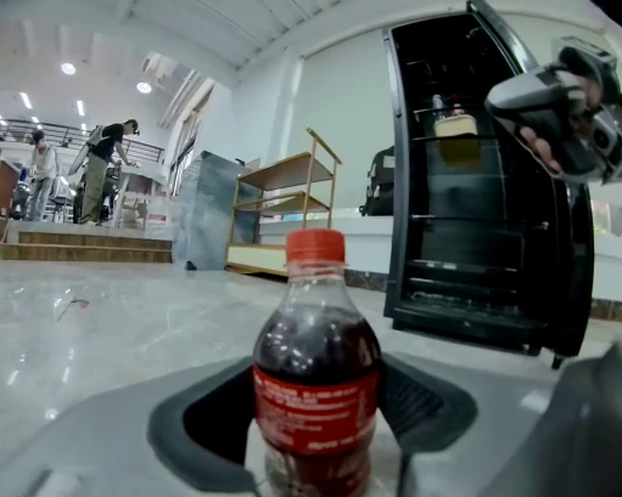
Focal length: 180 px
Prompt: How far from the camera would you say the point at (214,126) is?
Response: 2367 millimeters

Prompt: From the camera, how far is the red label @ (315,401)?
Response: 57 millimeters

Prompt: Tell me which of the point at (205,195) and the point at (416,334) is more distant from the lens.
Response: the point at (205,195)

Prompt: quick q: the point at (272,167) farther from cam than the point at (157,332)?
Response: yes

Prompt: Work out whether the point at (295,162) or the point at (398,181) is the more distant one.
Response: the point at (295,162)

